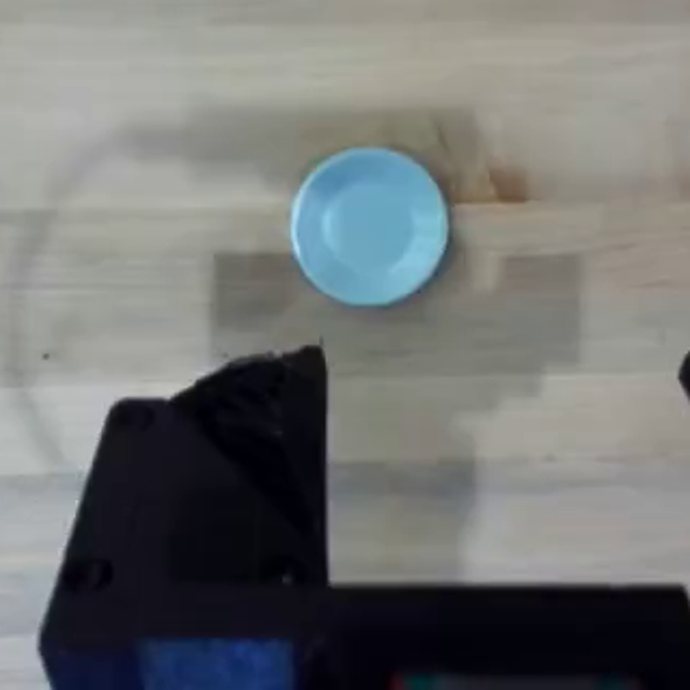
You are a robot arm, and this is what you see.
the blue plate at pixel (369, 227), width
a: 2.5 cm
b: 14.4 cm
c: 4.5 cm
d: 8.1 cm
d
